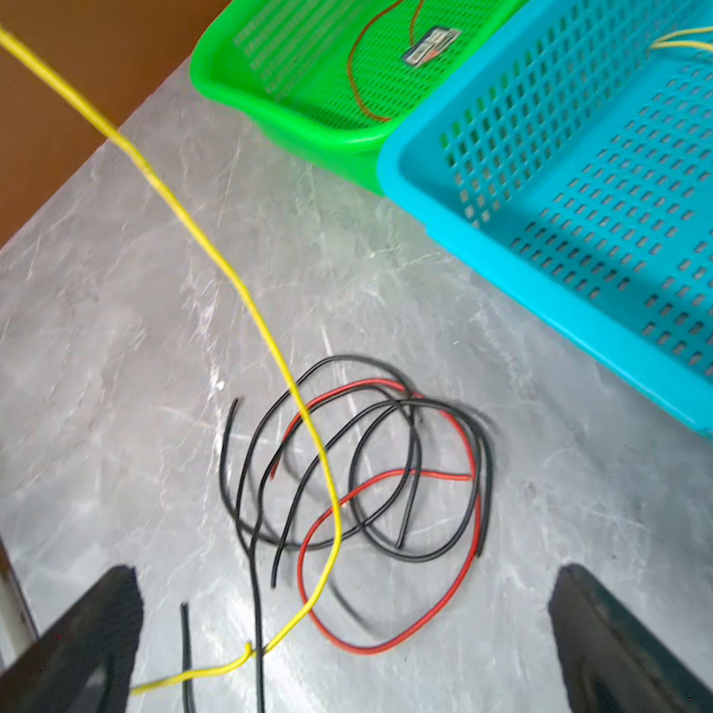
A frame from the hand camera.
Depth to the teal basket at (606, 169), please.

0.342 m

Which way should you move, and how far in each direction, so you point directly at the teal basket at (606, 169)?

right 0.179 m; up 0.026 m

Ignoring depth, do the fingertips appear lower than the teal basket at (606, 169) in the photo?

yes

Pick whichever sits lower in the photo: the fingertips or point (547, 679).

point (547, 679)

